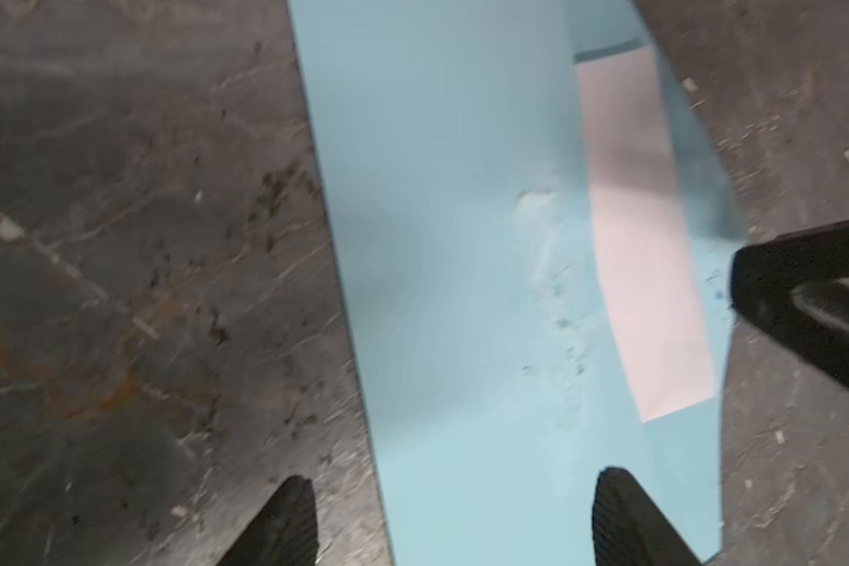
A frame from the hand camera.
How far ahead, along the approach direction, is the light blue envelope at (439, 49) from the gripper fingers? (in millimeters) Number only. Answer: 113
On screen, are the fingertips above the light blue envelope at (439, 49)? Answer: no
